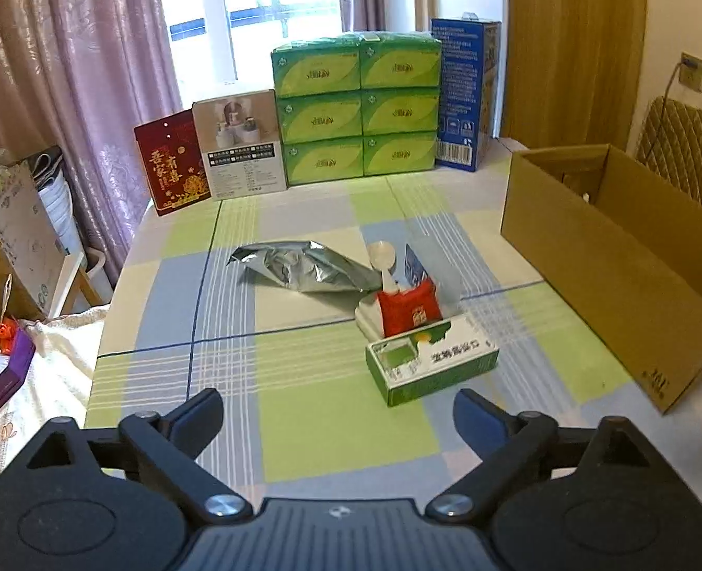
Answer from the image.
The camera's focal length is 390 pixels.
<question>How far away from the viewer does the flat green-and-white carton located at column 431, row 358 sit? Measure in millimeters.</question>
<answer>About 341 millimeters.</answer>
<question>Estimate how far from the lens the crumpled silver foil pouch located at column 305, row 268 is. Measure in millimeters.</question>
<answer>429 millimeters, roughly.</answer>
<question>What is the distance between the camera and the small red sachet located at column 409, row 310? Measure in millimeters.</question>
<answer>It's 362 millimeters away.</answer>
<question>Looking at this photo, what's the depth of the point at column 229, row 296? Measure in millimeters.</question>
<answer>About 459 millimeters.</answer>
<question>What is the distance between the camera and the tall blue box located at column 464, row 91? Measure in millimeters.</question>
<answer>I'd estimate 590 millimeters.</answer>
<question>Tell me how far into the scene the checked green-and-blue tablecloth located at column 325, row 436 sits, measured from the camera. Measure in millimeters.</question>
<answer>Close to 318 millimeters.</answer>
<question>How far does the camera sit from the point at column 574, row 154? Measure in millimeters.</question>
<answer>Roughly 473 millimeters.</answer>
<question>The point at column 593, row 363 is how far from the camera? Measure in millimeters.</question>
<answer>I'd estimate 355 millimeters.</answer>
